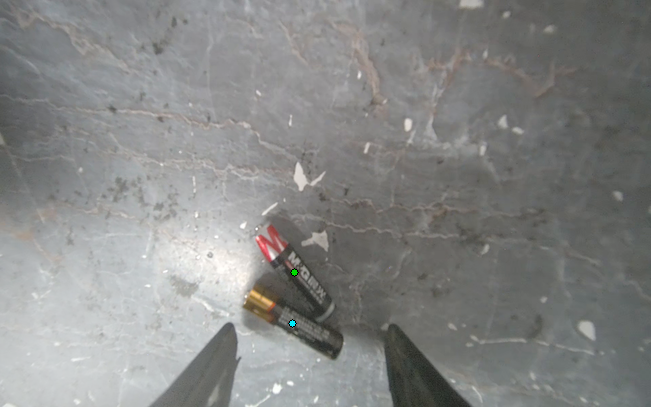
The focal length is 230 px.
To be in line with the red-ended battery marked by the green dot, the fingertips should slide 0.2 inches left.
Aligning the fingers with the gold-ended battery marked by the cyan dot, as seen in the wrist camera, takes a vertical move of 0.3 inches up.
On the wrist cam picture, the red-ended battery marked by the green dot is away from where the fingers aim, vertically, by 1.0 inches up.
